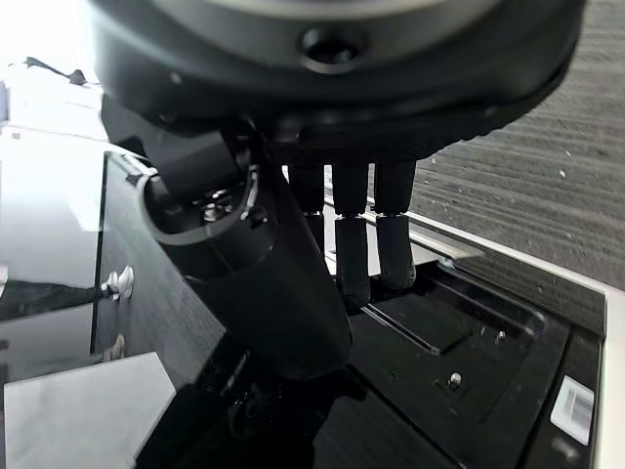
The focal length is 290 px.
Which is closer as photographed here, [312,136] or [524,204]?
[312,136]

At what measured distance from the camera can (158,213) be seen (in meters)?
0.060

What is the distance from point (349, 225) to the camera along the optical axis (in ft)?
0.458

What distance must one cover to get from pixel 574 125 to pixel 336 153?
760mm

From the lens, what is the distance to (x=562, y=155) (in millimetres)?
597

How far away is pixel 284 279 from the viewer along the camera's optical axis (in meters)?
0.069

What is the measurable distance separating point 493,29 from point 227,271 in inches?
2.42

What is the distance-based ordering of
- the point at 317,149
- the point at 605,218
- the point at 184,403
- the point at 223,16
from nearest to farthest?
the point at 223,16
the point at 317,149
the point at 184,403
the point at 605,218

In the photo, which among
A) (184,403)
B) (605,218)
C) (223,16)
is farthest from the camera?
(605,218)

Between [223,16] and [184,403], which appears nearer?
[223,16]

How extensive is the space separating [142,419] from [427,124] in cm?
13.9

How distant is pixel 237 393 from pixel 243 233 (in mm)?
57

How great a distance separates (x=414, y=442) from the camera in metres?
0.104

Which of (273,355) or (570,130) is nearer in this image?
(273,355)

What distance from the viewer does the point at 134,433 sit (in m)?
0.108

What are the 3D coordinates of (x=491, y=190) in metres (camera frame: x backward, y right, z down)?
(-0.687, 0.424, -0.127)

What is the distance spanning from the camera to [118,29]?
0.042 metres

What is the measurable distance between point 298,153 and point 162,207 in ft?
0.105

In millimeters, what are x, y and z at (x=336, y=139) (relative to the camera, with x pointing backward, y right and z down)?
(-60, 5, -21)

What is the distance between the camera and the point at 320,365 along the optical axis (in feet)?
0.297

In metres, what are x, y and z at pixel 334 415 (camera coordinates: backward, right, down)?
(-0.103, 0.008, 0.060)

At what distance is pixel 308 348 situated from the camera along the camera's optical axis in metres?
0.085

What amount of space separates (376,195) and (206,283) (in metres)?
0.095
